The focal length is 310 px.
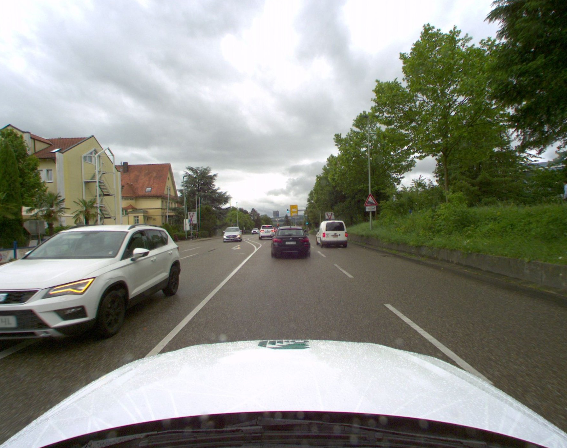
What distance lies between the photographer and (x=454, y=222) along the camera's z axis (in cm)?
1184

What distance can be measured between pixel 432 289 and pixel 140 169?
73385 millimetres

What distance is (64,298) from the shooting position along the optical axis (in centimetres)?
384

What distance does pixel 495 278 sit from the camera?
7937 millimetres

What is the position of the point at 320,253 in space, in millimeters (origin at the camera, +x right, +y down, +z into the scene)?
(1931, 1526, 16459)

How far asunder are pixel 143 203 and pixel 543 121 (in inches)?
2718

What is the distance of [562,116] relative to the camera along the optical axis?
587cm

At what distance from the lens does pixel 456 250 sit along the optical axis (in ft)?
34.5

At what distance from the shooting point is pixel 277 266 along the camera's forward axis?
11.6 meters

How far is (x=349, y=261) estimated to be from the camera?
1277cm

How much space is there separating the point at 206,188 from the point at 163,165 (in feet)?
43.7

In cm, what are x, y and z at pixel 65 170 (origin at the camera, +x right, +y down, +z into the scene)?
(-2593, -621, 3632)

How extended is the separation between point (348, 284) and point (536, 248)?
4576mm

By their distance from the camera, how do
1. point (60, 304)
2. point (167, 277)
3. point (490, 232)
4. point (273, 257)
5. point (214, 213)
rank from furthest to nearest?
point (214, 213), point (273, 257), point (490, 232), point (167, 277), point (60, 304)

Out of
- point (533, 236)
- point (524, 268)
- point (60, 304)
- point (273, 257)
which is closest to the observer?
point (60, 304)

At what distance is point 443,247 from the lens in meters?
11.4

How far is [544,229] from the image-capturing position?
7.82 m

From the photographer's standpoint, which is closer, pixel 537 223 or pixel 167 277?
pixel 167 277

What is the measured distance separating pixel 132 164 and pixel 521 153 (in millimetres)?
76295

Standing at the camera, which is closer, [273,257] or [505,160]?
[273,257]

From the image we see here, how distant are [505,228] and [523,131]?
393 cm

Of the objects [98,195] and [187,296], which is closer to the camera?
[187,296]

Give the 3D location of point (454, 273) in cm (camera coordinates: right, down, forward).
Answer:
(521, 149, 960)
